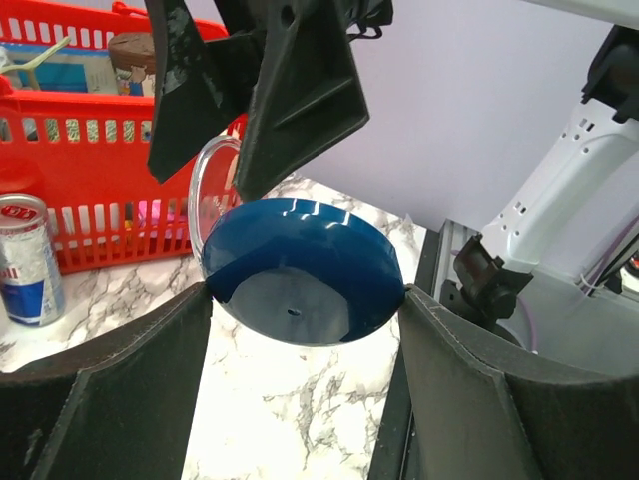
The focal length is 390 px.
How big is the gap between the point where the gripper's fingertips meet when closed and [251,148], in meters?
0.071

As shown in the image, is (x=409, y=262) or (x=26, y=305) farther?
(x=409, y=262)

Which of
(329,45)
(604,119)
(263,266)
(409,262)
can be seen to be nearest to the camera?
(263,266)

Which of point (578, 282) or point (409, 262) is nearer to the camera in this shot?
point (409, 262)

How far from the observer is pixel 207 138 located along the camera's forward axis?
257 mm

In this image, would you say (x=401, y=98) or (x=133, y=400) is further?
(x=401, y=98)

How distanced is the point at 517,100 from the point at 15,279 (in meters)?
0.744

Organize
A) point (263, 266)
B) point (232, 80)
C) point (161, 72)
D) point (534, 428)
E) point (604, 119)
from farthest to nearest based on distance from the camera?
point (604, 119) → point (232, 80) → point (161, 72) → point (263, 266) → point (534, 428)

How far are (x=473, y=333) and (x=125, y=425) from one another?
0.270 ft

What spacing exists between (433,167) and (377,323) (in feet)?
2.285

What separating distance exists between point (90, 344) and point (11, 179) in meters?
0.358

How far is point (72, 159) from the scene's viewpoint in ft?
1.202

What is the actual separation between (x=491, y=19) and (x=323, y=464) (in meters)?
0.674

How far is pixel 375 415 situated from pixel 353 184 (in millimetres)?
523

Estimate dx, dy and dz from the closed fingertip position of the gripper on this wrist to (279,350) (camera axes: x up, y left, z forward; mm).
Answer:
(-108, 45, 319)

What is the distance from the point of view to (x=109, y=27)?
0.552 metres

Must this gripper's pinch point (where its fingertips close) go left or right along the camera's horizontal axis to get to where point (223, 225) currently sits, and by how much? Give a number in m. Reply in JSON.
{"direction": "left", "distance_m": 0.025}

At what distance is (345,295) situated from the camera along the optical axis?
11.9 cm

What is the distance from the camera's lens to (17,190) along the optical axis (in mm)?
361

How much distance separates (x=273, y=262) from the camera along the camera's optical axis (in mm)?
115

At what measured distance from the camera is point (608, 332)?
67.1 centimetres

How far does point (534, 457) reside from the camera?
60 mm

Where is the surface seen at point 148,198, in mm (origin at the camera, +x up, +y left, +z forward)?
(52, 197, 441)

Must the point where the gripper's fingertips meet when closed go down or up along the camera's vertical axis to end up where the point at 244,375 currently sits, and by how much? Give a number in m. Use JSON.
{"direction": "down", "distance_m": 0.125}

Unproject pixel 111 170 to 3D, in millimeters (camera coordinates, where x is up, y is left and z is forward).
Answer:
(75, 214, 394)

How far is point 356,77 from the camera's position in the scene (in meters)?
0.190

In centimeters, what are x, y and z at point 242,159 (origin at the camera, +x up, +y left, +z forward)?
(3.8, 3.6, 17.6)
